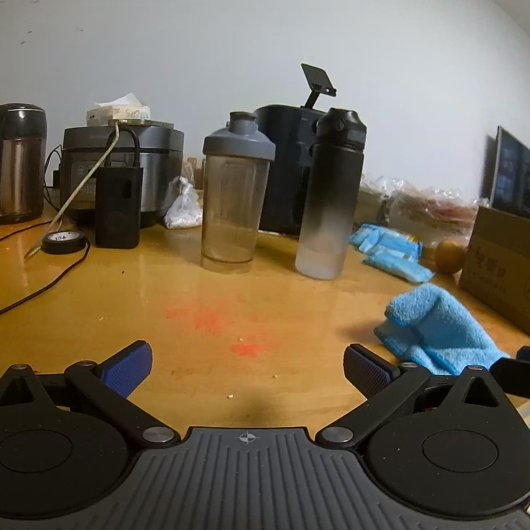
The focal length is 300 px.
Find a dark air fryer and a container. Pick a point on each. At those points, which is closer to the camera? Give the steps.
Dark air fryer: pixel (286, 126), depth: about 59.3 cm
Container: pixel (239, 153), depth: about 34.5 cm
Comparison: 34.5 < 59.3
Answer: container
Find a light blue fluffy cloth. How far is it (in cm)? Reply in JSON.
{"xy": [429, 330], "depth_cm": 23.5}
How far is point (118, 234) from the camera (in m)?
0.438
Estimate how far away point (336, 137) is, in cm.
36.0
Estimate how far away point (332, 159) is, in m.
0.373
